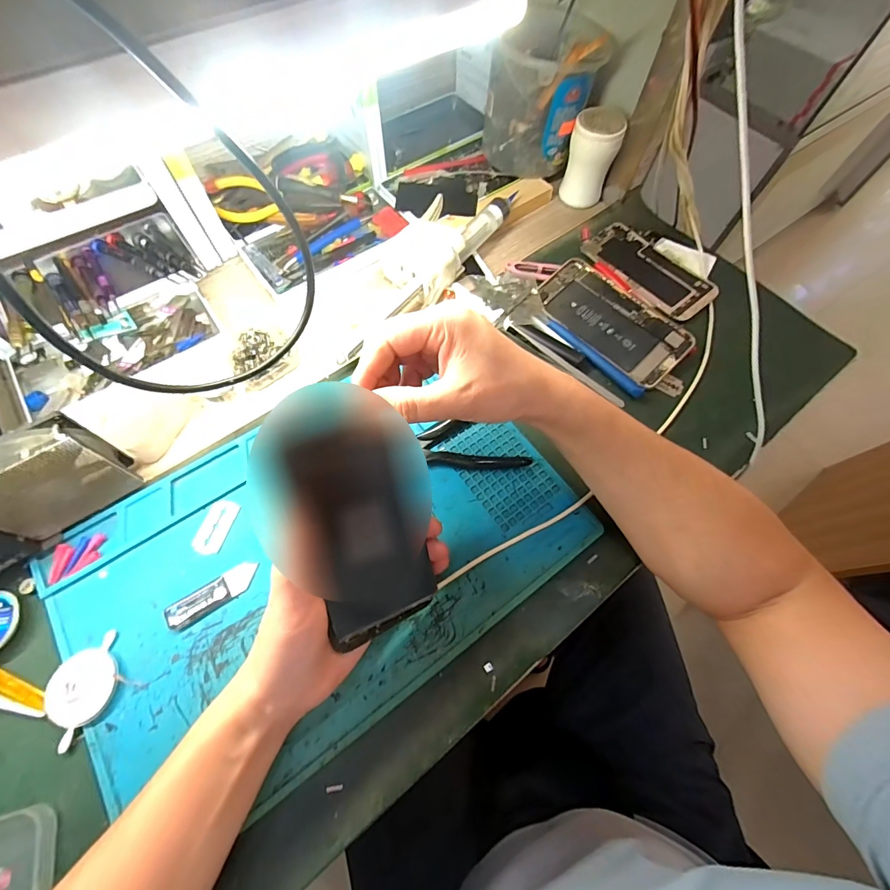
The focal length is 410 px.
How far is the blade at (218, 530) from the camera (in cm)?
32.5
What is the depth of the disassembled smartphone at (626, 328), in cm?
42.2
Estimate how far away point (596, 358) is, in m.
0.40
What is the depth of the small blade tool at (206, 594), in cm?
30.3
